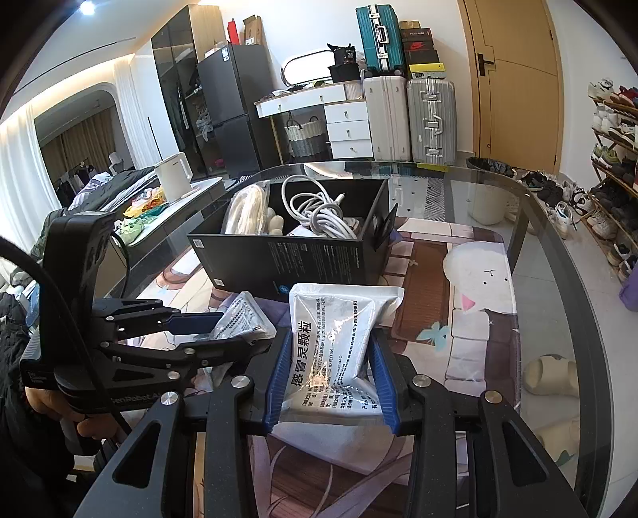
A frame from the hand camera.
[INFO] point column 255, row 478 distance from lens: 110 mm
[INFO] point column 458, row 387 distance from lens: 139 mm
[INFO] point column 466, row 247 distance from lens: 248 mm
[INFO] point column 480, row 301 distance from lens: 190 mm
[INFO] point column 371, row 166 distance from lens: 541 mm
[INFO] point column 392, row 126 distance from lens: 1533 mm
